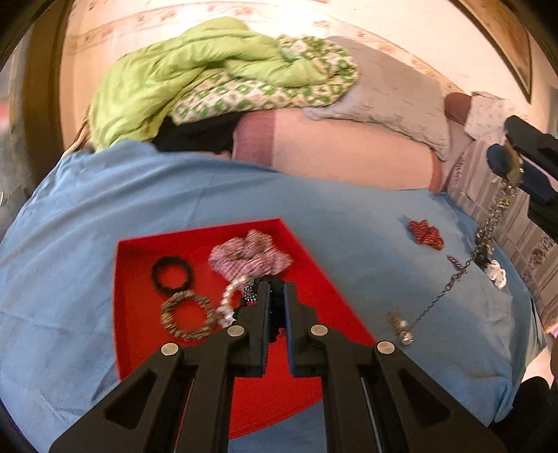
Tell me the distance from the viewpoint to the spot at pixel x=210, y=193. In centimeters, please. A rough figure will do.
40 cm.
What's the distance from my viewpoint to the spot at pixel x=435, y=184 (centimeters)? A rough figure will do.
Close to 69 cm.
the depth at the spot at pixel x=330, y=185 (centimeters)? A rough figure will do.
It's about 55 cm away.
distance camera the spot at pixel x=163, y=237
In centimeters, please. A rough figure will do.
It's about 24 cm away.
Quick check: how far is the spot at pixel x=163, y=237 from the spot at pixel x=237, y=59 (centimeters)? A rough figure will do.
They're about 54 cm apart.
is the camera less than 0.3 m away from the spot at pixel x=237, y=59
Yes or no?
no
